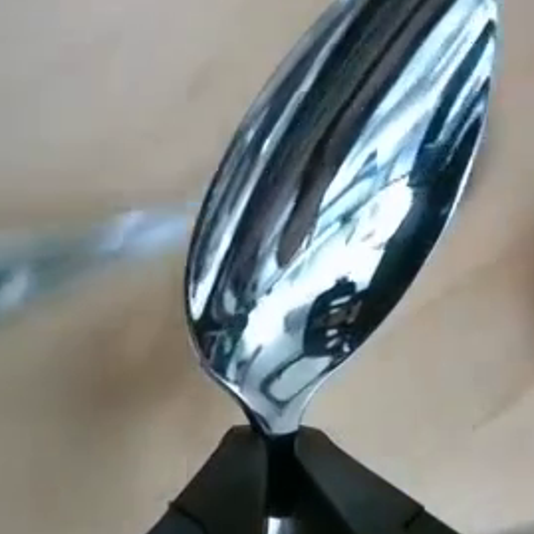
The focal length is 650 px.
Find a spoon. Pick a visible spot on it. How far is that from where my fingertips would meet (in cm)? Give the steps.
Where the fingertips would meet: at (252, 457), depth ~ 11.0 cm
Spoon: at (346, 181), depth ~ 9.6 cm
Forward = object depth - fingertip depth = 9.6 - 11.0 = -1.4 cm
Right of the fingertips ~ 1.3 cm
Down from the fingertips ~ -4.3 cm
Total distance = sqrt(forward**2 + right**2 + down**2) = sqrt((-1.4)**2 + 1.3**2 + (-4.3)**2) = 4.7 cm
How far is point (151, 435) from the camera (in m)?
0.153
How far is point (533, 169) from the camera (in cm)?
19.3
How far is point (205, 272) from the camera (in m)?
0.097
